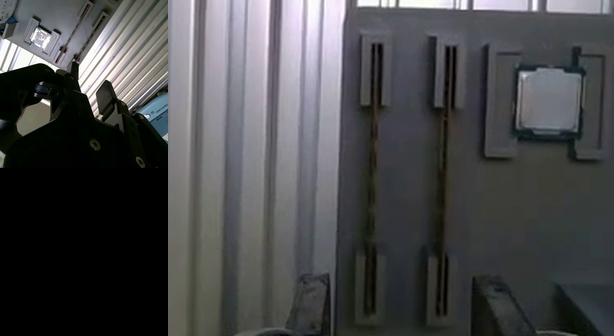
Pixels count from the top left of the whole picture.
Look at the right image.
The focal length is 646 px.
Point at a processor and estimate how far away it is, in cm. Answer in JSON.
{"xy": [549, 102], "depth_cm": 32.0}
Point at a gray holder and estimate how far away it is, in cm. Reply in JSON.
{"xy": [551, 235], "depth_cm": 33.6}
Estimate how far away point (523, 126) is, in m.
0.321
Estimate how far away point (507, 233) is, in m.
0.335
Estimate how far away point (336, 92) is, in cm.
33.4
